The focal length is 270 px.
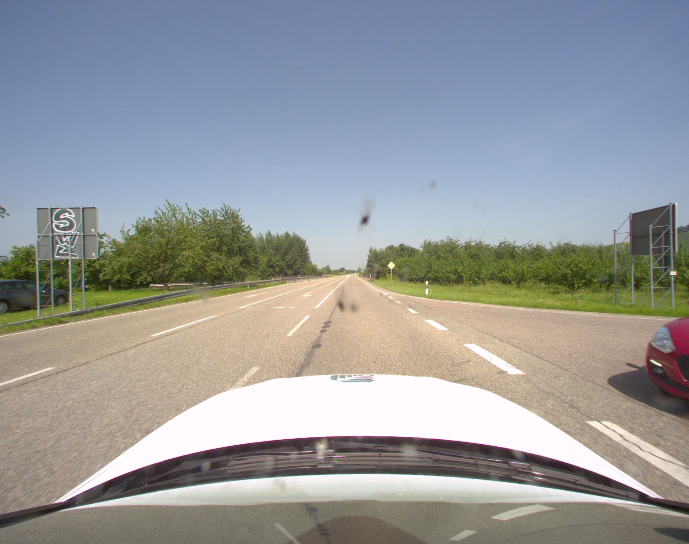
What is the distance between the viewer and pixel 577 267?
20678mm

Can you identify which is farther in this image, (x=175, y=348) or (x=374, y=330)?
(x=374, y=330)

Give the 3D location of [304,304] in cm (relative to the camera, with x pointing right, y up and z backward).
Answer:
(-193, -157, -1321)

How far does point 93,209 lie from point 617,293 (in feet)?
74.5

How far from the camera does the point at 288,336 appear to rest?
659 centimetres

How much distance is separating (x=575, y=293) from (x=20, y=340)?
27.3 m

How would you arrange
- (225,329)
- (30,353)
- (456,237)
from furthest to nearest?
(456,237), (225,329), (30,353)

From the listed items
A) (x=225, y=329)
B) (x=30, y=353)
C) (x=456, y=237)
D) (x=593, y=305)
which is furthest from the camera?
(x=456, y=237)

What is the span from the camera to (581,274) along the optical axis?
1991cm

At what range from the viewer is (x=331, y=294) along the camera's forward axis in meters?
19.1

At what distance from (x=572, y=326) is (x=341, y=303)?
8.95 meters

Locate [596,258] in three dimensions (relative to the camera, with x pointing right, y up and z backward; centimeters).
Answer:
(1826, 95, -1923)

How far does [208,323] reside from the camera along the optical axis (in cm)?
845

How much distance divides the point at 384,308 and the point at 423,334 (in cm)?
484

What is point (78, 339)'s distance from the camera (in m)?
6.48

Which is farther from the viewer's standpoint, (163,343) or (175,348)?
(163,343)

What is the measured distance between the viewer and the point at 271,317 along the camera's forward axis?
9.34 m

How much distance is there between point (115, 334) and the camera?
696cm

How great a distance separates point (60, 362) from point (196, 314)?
5.39 meters

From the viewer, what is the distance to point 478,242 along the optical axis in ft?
217

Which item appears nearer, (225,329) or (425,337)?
(425,337)

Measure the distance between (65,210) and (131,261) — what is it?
14.7 m

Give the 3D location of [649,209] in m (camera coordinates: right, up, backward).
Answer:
(12.25, 2.48, -10.64)
